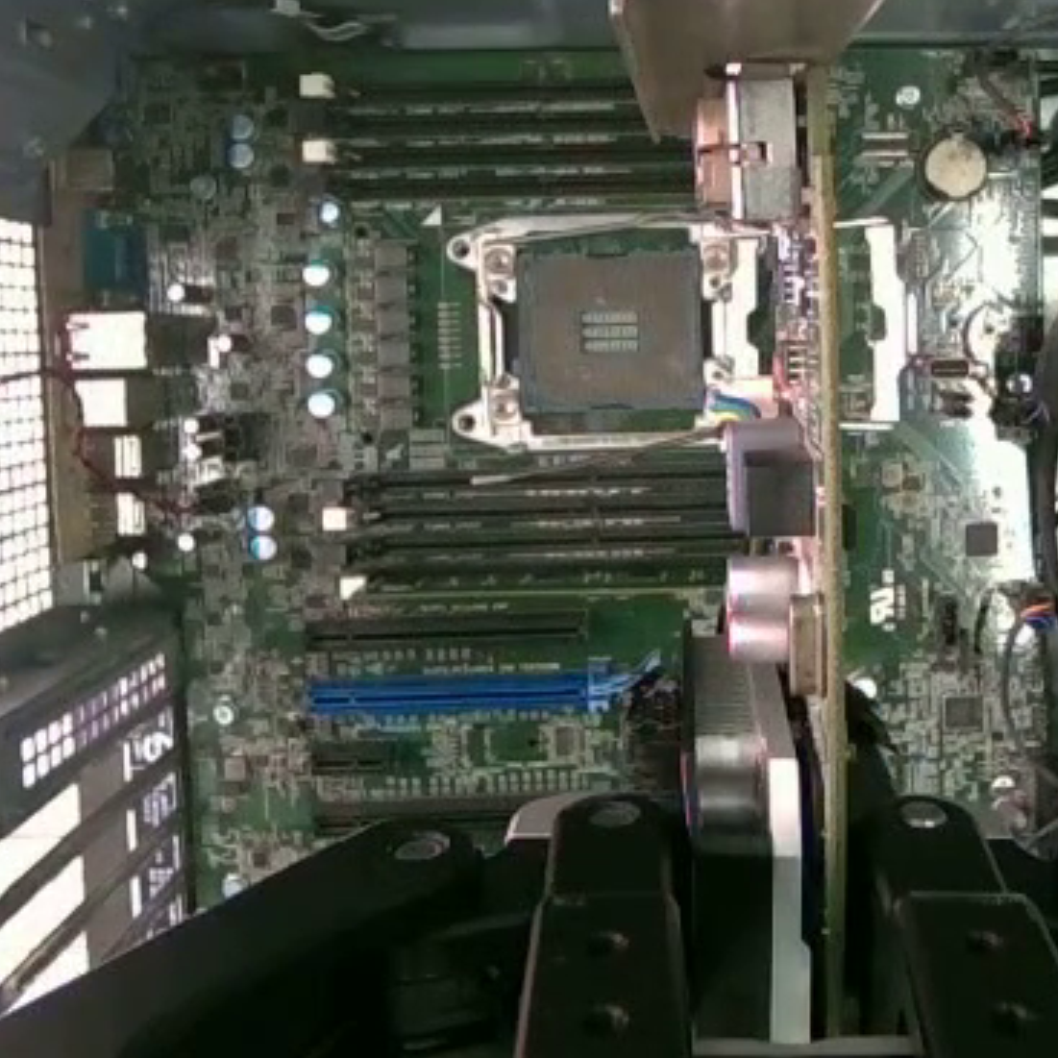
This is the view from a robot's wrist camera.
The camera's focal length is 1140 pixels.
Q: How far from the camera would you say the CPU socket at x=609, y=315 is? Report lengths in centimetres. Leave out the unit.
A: 36.4
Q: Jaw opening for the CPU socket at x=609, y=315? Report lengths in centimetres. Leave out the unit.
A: 8.5
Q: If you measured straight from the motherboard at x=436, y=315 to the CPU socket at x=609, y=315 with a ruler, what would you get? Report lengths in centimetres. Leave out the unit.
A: 5.5
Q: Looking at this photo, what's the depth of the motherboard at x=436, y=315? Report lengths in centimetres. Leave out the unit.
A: 36.4
